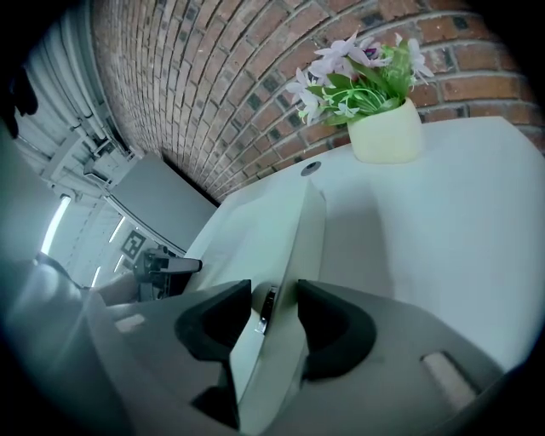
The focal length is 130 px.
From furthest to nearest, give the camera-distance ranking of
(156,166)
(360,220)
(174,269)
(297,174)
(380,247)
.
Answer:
(156,166) > (297,174) > (174,269) > (360,220) > (380,247)

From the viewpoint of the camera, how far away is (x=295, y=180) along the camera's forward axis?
13.09 inches

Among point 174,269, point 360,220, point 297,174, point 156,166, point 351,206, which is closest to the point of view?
point 360,220

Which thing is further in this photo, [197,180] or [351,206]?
[197,180]

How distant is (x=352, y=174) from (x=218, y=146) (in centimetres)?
58.5

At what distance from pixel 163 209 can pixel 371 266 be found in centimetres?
124.3

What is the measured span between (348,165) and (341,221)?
5.18 inches

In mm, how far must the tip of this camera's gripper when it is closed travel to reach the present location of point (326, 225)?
121

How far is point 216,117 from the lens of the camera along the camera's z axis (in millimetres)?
397

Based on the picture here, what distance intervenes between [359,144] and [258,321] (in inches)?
10.75

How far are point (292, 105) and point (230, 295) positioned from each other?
0.404 metres

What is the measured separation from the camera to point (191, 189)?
1.020 metres

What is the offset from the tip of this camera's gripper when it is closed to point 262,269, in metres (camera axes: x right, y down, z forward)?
(-0.001, -0.004, 0.009)

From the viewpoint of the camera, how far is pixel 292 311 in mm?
95

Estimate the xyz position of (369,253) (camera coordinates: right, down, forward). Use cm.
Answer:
(10.5, 3.9, 11.6)

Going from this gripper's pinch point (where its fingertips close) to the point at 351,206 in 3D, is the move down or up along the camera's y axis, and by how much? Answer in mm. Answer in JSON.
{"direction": "up", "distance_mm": 68}

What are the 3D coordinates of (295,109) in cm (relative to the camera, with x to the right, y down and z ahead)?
(6.4, -28.5, 27.8)

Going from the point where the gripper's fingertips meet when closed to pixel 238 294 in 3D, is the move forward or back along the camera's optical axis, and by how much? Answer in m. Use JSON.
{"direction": "back", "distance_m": 0.023}

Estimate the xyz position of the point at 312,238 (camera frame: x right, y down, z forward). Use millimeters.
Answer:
(44, 23, 134)

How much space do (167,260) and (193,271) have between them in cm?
5.7

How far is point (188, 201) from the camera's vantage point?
39.44 inches

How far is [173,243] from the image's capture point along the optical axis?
35.17 inches

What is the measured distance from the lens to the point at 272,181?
44.9 centimetres

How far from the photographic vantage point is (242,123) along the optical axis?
387mm

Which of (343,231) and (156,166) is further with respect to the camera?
(156,166)

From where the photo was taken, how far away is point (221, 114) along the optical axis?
14.91 inches
